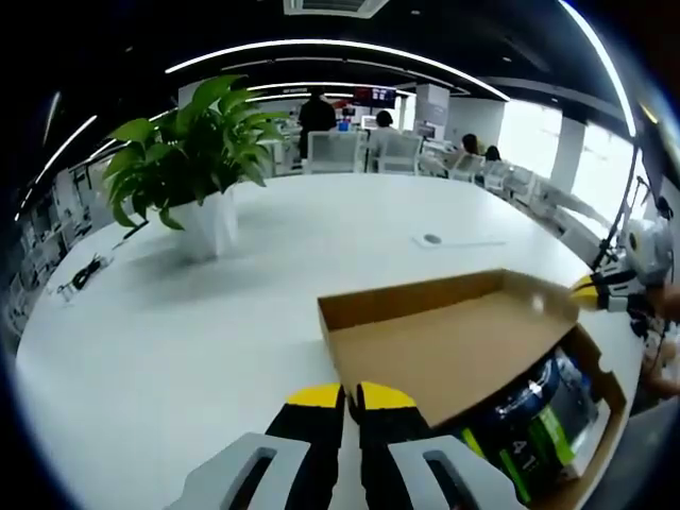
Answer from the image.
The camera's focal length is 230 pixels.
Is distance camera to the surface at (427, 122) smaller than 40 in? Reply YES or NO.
NO

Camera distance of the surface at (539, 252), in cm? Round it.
Its depth is about 50 cm.

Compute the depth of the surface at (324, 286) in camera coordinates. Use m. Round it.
The surface at (324, 286) sits about 0.34 m away.

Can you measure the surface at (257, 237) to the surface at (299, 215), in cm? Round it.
Straight line: 13 cm.

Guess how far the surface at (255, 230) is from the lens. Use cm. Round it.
It's 47 cm away.

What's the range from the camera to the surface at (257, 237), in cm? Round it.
Roughly 44 cm from the viewpoint.

